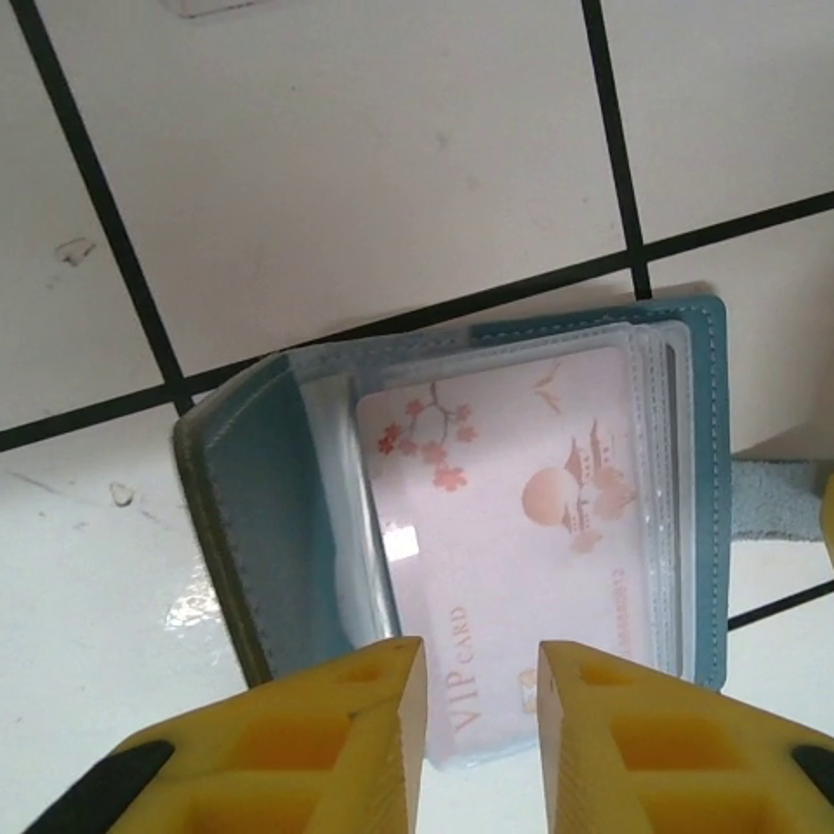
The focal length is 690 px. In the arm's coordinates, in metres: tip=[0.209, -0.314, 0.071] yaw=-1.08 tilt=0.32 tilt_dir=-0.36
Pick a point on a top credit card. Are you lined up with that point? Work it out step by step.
Top credit card: at (511, 522)
Where the gripper would land: (423, 529)
Gap right in the image ≈ 0.018 m
Gap up in the image ≈ 0.000 m
Image right, in the arm's axes = (cos(yaw), sin(yaw)) = (cos(-1.08), sin(-1.08)) = (0.471, -0.882)
Image up, in the arm's axes = (-sin(yaw), cos(yaw)) = (0.882, 0.471)
Move = gap right × image right + gap up × image up = 0.018 × (0.471, -0.882) + 0.000 × (0.882, 0.471) = (0.008, -0.016) m
Goal = tip + move = (0.209, -0.314) + (0.008, -0.016) = (0.217, -0.330) m
Length of the move = √(0.008² + (-0.016)²) = 0.018 m
Lined up (within 0.02 m)? 0.018 < 0.02, so yes
